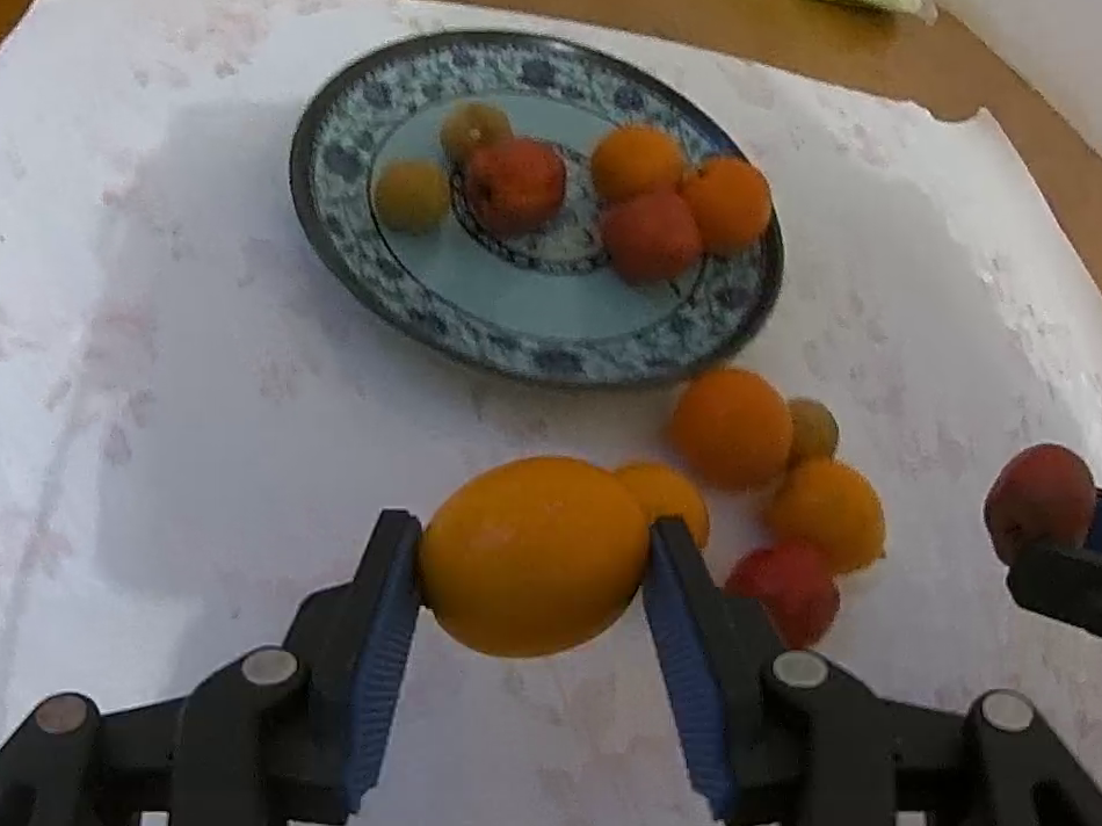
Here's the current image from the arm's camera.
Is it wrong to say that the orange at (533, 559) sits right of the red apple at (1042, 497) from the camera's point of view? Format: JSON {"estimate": "yes"}
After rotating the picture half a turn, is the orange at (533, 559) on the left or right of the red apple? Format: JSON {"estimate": "right"}
